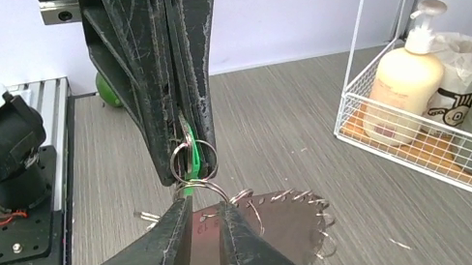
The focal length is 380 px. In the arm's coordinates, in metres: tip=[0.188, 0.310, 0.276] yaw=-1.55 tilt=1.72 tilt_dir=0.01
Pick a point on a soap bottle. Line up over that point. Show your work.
Soap bottle: pixel (409, 73)
Spot straight below the gripper: below the picture
Gap right in the picture ≈ 0.242 m
Gap up in the picture ≈ 0.320 m
Picture right, in the arm's axes = (cos(yaw), sin(yaw)) = (cos(-1.55), sin(-1.55)) = (0.021, -1.000)
Picture up, in the arm's axes = (-sin(yaw), cos(yaw)) = (1.000, 0.021)
Move = gap right × picture right + gap up × picture up = 0.242 × (0.021, -1.000) + 0.320 × (1.000, 0.021) = (0.325, -0.235) m
Target = tip + move = (0.188, 0.310) + (0.325, -0.235) = (0.513, 0.075) m
Length of the move = √(0.325² + (-0.235)²) = 0.401 m
Already lined up (within 0.02 m)? 0.401 ≥ 0.02, so no
